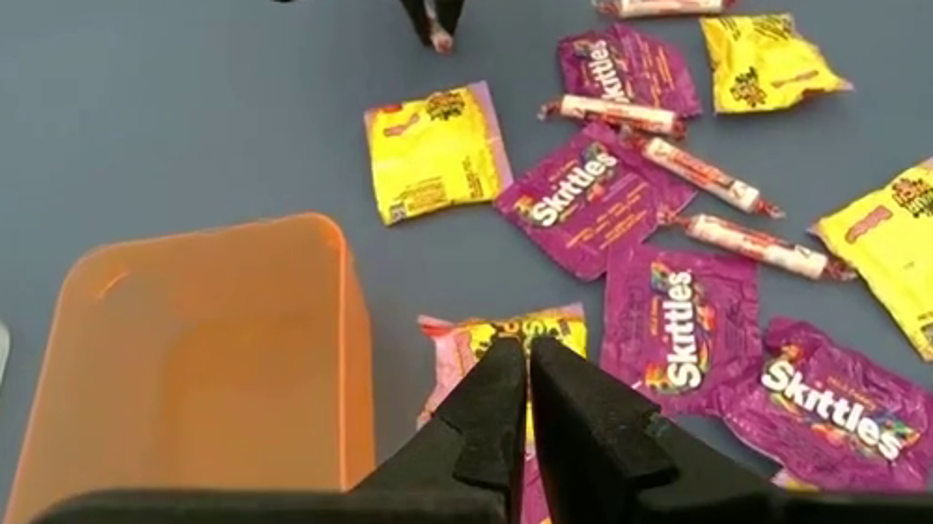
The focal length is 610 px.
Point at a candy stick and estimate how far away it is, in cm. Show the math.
Position in the image: (710, 228)
Opposite edges: (675, 218), (852, 277)
Span in pixels = √((852 - 675)² + (277 - 218)²) = 187 px
Actual span ≈ 8.6 cm
Distance from the camera = focal length × actual span / span in pixels = 610 × 8.6 / 187 = 28.1 cm
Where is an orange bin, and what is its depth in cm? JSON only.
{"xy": [202, 394], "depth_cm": 29.9}
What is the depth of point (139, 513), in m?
0.03
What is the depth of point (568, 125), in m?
0.35
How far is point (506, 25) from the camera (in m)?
0.40
